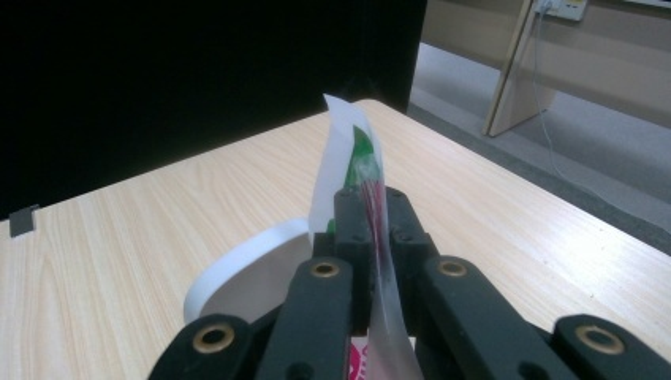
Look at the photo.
1. which one is more distant the white cup @ [239, 274] or pixel [423, 95]
Reply in plain English.
In this photo, of the white cup @ [239, 274] and pixel [423, 95], the more distant one is pixel [423, 95].
2. How far away does pixel [570, 22] sit from the point where this was shot? Reply in plain English.
Pixel [570, 22] is at a depth of 1358 mm.
3. Work out how far pixel [445, 214] is from the camera's viewpoint. Reply in plain English.
In camera coordinates, pixel [445, 214] has a depth of 412 mm.
4. Say the depth of pixel [398, 314]. Reply in plain English.
Pixel [398, 314] sits 77 mm from the camera.
5. From the camera, how far is pixel [151, 48]? Reply in plain English.
Relative to the camera, pixel [151, 48] sits at a depth of 712 mm.
